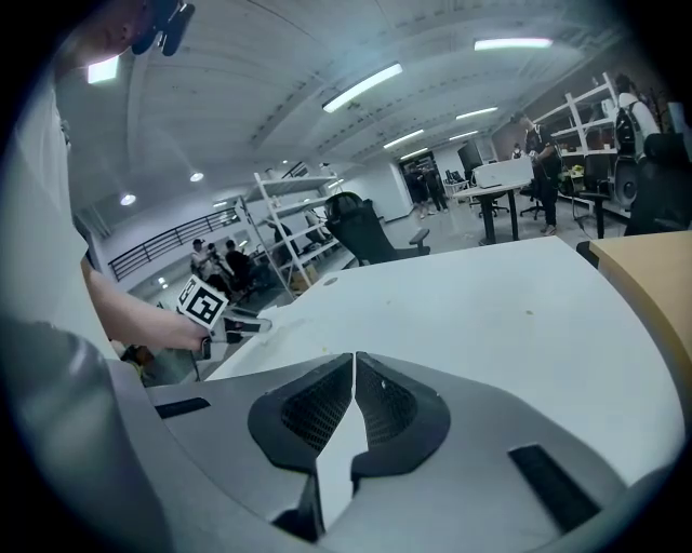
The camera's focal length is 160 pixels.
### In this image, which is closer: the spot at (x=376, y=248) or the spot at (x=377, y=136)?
The spot at (x=376, y=248) is closer.

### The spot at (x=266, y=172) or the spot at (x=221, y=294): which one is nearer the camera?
The spot at (x=221, y=294) is in front.

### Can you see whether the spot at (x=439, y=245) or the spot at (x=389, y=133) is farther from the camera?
The spot at (x=389, y=133) is more distant.

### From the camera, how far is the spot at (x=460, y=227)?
Around 284 centimeters.

